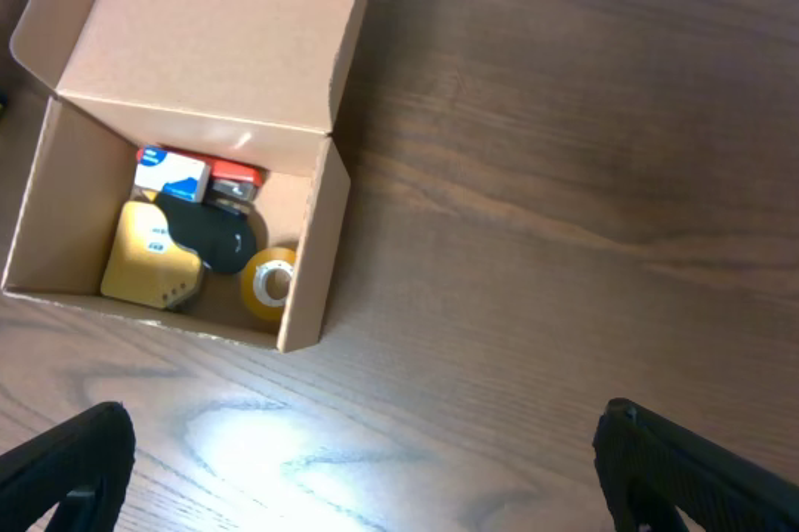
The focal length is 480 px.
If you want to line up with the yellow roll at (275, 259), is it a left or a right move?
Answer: left
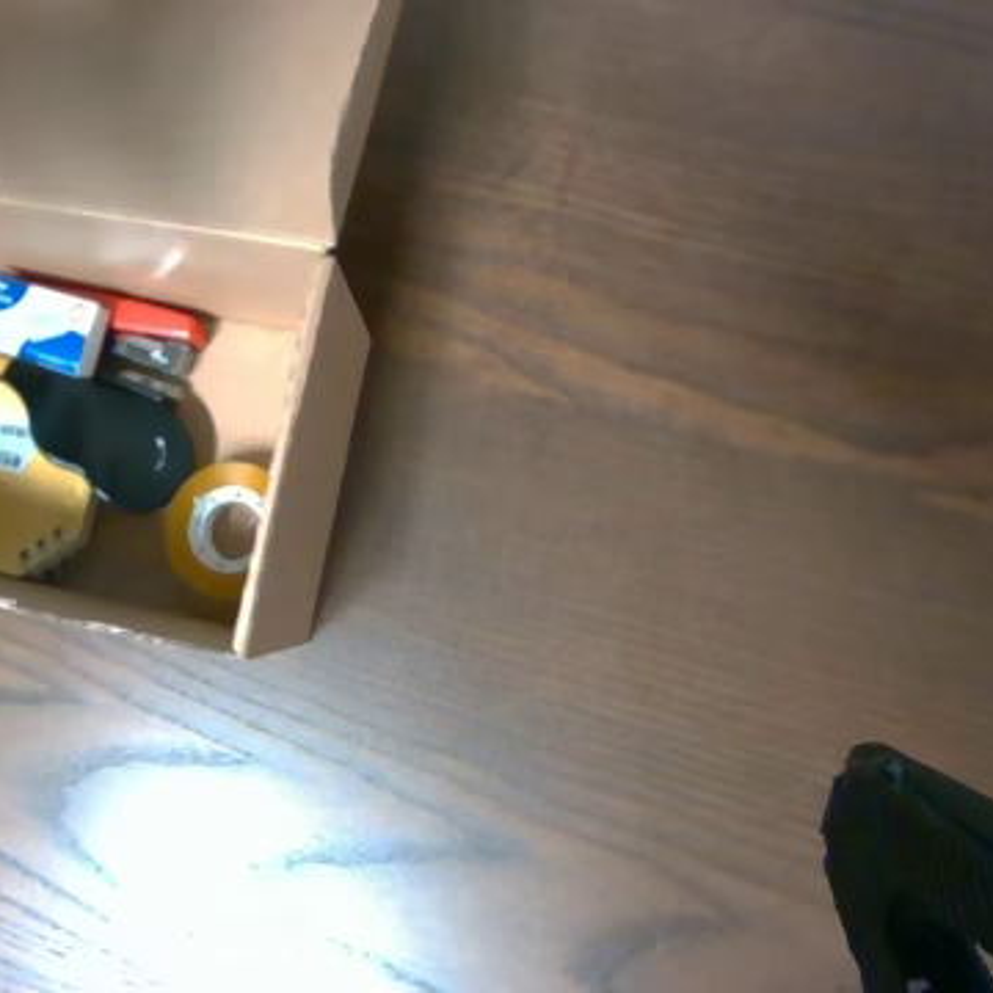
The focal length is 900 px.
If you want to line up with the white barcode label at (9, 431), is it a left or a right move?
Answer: left
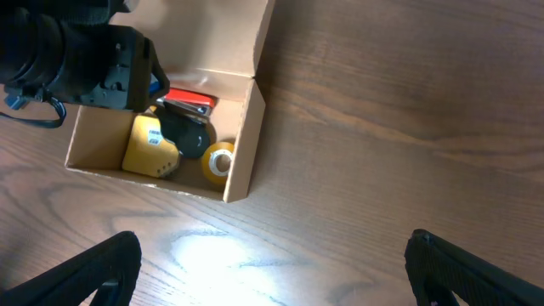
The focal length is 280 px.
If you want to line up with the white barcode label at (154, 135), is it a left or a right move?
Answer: left
